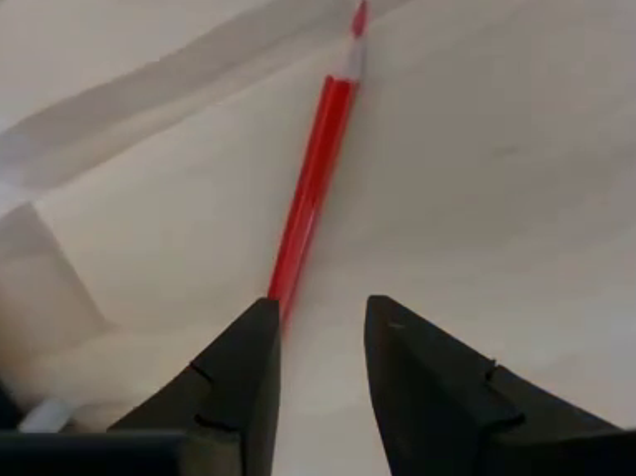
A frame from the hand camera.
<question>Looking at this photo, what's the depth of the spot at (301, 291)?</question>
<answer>It's 5.7 inches away.</answer>
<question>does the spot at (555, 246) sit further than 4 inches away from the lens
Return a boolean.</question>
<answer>True</answer>
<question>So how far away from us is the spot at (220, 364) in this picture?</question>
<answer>2.9 inches.</answer>
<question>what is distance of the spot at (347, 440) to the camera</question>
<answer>Close to 6.4 inches.</answer>
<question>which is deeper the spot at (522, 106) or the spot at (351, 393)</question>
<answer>The spot at (351, 393), by depth.</answer>
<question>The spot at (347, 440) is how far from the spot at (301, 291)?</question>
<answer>The distance is about 2.0 inches.</answer>
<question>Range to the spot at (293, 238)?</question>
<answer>Depth: 5.4 inches.</answer>
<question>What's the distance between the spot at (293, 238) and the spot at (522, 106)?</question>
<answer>About 2.4 inches, straight-line.</answer>
